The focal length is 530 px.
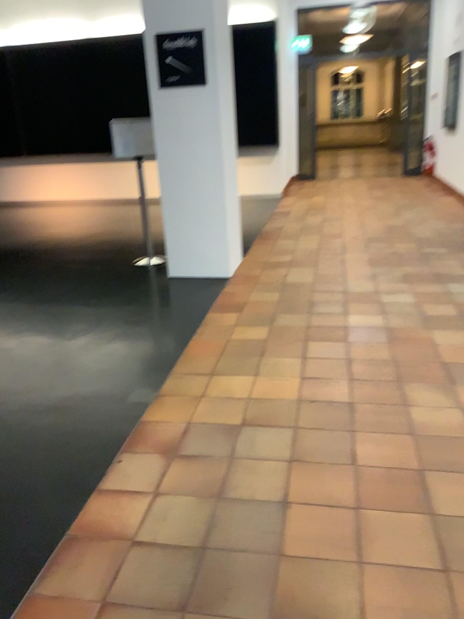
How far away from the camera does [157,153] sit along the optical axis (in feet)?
14.7

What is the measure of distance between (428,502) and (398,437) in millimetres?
398

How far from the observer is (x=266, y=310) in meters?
3.75

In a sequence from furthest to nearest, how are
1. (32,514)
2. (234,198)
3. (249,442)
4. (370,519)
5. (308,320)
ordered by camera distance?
(234,198) → (308,320) → (249,442) → (32,514) → (370,519)

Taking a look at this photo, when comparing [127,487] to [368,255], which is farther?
[368,255]

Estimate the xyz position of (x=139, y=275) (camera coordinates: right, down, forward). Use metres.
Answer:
(-0.83, -0.31, 4.78)

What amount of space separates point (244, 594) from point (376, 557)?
0.42m

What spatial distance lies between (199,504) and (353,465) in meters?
0.62

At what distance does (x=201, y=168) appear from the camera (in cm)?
446

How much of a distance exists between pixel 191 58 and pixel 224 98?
39cm

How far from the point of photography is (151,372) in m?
2.95

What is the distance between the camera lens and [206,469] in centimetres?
210

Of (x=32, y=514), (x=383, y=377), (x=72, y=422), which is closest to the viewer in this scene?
(x=32, y=514)

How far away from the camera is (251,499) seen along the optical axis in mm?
1916

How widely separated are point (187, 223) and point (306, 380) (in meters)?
2.35

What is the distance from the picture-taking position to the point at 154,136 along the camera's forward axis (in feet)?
14.5

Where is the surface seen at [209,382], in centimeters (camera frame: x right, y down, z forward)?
(-12, 39, 280)

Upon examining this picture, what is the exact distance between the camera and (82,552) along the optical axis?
1.73 meters

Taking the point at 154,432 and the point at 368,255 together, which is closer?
the point at 154,432

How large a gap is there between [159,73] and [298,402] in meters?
3.04

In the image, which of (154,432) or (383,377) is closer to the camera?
(154,432)

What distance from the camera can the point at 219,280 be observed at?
4507 mm

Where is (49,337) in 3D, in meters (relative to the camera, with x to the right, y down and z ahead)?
(-1.21, 0.19, 3.52)
